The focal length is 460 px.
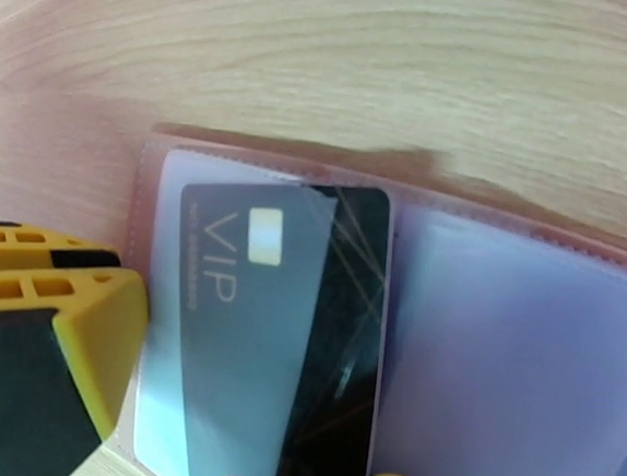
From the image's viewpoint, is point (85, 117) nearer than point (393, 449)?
No

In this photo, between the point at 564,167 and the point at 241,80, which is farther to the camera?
the point at 241,80

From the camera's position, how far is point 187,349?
11.2cm

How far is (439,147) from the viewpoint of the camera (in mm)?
88

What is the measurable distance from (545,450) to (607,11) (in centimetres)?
9.1

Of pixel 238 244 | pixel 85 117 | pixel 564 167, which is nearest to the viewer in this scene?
pixel 564 167

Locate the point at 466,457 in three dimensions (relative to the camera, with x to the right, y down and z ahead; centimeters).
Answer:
(3.3, 4.6, 8.5)

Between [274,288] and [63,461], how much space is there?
0.065 metres

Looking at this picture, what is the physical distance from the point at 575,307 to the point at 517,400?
0.071 feet

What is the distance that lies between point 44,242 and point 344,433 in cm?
9.4

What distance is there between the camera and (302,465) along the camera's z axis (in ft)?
0.310

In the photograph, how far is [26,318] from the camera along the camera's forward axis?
2.92 inches

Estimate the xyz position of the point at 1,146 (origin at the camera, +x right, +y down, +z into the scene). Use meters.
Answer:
(-0.144, -0.045, 0.172)

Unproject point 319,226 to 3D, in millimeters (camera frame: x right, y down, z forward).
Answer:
(1, -2, 90)

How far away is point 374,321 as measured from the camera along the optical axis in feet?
0.282

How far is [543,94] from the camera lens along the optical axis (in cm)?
7.8

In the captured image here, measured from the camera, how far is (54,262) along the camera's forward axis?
0.366 feet

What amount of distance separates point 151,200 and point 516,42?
0.334 feet

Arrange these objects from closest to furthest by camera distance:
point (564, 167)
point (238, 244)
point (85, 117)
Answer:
1. point (564, 167)
2. point (238, 244)
3. point (85, 117)

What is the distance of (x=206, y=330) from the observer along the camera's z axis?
107 mm

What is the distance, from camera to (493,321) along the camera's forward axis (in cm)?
8.3

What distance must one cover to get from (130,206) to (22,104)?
0.094m
